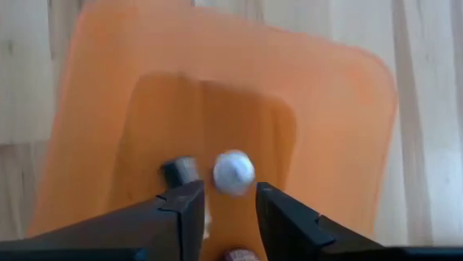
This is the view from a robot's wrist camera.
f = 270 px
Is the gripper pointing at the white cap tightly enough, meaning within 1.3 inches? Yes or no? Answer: Yes
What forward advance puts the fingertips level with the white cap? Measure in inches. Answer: 1.8 inches
